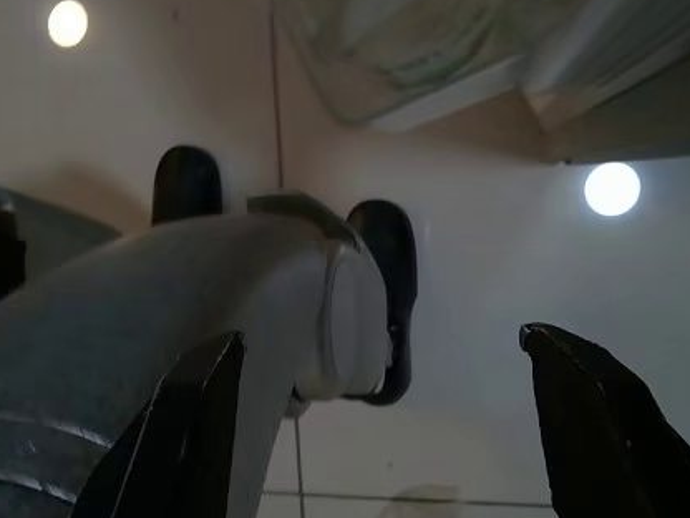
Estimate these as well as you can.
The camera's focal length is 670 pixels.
Q1. If you stretched a string from point [438, 293] straight to point [641, 203], how long would it be in inches? Reply in plain English.
A1. From point [438, 293] to point [641, 203] it is 7.6 inches.

Q2. What's the 3D distance point [309, 294] to point [526, 264] in inches? Reply in plain English.
A2. The distance of point [309, 294] from point [526, 264] is about 15.2 inches.

Q3. Say the depth of point [438, 293]. Report lengths in inches. Reply in plain English.
A3. The camera is separated from point [438, 293] by 24.7 inches.

Q4. In this picture, how far from the camera is point [309, 294] in inches? Reply in plain English.
A4. The z-distance from the camera to point [309, 294] is 10.5 inches.

Q5. I'd like the distance from the camera to point [309, 359]. Report lengths in inches. Reply in plain English.
A5. Point [309, 359] has a depth from the camera of 11.8 inches.

Q6. What's the depth to point [558, 289] in inches? Reply in plain English.
A6. Looking through the camera, point [558, 289] is about 23.9 inches away.

Q7. what's the real distance point [309, 359] to point [188, 483]
Report lengths in inches. Reply in plain English.
A7. The 3D distance between point [309, 359] and point [188, 483] comes to 8.6 inches.

Q8. Point [188, 483] and point [526, 264]: which one is nearer to the camera? Reply in plain English.
A8. In the depth comparison of point [188, 483] and point [526, 264], the closer one is point [188, 483].

